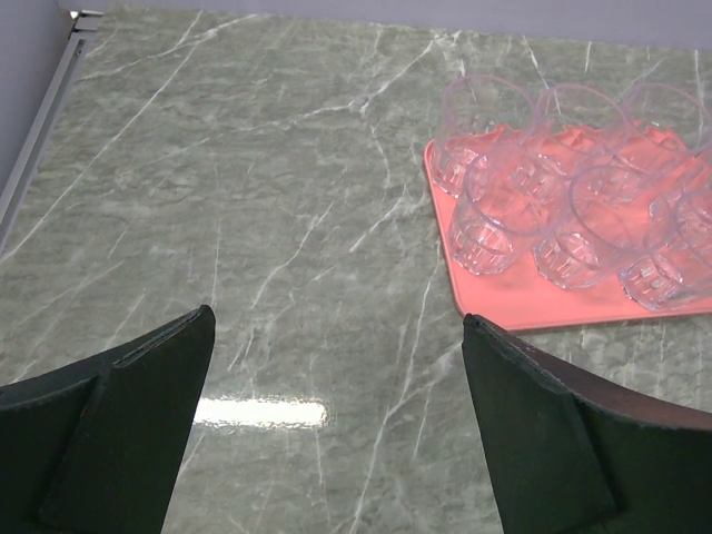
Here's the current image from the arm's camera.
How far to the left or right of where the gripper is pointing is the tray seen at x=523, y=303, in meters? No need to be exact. Centering the tool tip on the tray seen at x=523, y=303 calls for a sideways translation of 0.16 meters to the right.
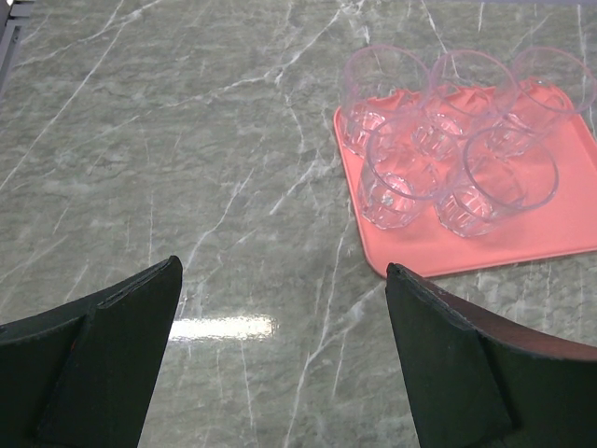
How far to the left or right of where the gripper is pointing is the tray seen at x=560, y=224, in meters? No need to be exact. Centering the tool tip on the tray seen at x=560, y=224 calls for a sideways translation of 0.29 meters to the right.
